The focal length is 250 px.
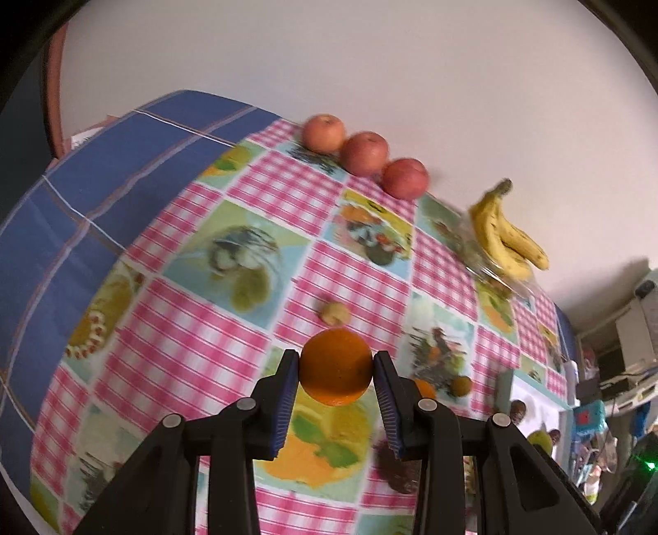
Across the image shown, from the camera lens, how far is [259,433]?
6.4cm

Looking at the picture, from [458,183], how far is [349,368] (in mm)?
459

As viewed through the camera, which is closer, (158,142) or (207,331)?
(207,331)

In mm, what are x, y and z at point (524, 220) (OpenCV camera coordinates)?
(405, -145, 408)

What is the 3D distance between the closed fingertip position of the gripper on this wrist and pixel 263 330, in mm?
98

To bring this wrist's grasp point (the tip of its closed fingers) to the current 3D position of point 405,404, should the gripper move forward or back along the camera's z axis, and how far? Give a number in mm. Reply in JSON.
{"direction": "back", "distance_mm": 58}

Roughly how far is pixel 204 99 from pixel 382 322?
20.88 inches

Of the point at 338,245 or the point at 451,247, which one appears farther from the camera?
the point at 451,247

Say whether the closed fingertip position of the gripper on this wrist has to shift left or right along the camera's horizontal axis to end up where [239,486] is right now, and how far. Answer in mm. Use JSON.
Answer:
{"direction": "left", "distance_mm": 21}

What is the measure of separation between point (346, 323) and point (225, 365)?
0.12 metres

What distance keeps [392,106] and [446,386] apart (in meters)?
0.44

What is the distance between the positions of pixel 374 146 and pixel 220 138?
237 millimetres

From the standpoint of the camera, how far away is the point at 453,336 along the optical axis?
0.948 feet

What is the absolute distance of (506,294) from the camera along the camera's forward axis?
37.4cm

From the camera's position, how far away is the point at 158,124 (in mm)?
281

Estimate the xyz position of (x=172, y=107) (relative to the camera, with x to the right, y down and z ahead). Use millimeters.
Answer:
(-306, -345, 313)

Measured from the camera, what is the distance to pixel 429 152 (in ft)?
1.28

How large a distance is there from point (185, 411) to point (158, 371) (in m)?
0.04

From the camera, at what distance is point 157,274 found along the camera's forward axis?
191 millimetres

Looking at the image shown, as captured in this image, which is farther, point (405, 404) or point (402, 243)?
point (402, 243)

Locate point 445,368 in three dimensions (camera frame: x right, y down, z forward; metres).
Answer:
(0.131, 0.093, 0.263)

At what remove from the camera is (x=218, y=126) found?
0.32 meters

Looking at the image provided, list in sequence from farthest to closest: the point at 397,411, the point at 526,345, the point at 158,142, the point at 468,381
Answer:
the point at 526,345 > the point at 158,142 > the point at 468,381 > the point at 397,411

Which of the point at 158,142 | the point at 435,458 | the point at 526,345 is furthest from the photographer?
the point at 526,345

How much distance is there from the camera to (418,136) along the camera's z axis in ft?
1.23

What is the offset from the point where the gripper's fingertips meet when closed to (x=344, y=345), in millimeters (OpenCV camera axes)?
(5, -10, -23)

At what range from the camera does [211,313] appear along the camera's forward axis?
0.20m
